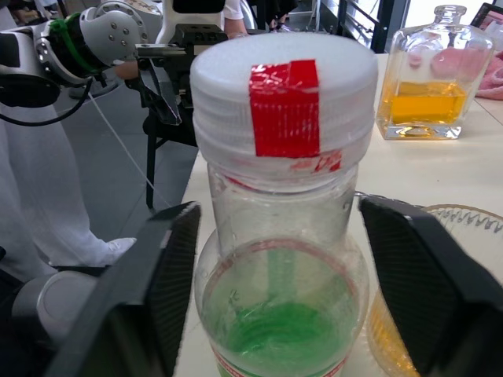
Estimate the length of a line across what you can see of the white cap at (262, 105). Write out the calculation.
Physical span ≈ 3.7 cm
Edges: (194, 105), (372, 105)
Apparent span = 372 - 194 = 178 px
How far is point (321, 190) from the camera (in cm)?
7.0
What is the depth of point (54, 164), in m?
0.80
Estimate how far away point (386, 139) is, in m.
0.39
